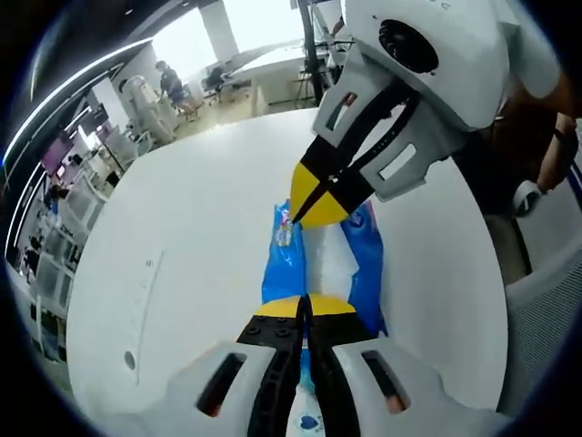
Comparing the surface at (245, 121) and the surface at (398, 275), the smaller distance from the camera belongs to the surface at (398, 275).
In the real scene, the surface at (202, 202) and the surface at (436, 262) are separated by 40.7 cm, point to point.
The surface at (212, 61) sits 292.6 cm from the camera.
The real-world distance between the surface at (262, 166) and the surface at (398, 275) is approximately 30.9 cm.
